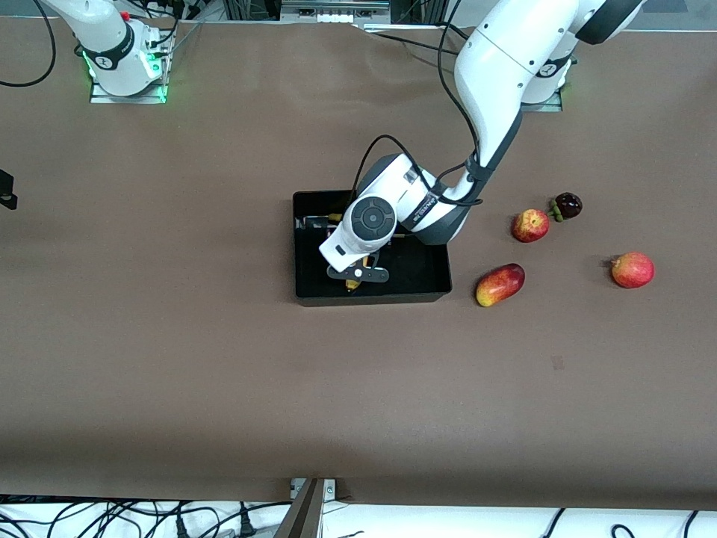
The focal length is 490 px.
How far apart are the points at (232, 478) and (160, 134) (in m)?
0.83
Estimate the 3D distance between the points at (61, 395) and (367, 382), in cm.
64.4
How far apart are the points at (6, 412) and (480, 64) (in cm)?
109.9
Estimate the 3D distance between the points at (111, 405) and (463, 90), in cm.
89.5
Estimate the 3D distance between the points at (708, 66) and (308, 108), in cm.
107.6
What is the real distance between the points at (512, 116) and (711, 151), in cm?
85.5
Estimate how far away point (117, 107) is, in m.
1.25
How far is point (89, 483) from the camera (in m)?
0.96
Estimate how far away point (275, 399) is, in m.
1.02
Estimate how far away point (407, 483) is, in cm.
96.5
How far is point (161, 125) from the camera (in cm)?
123.5
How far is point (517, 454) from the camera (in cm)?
98.4
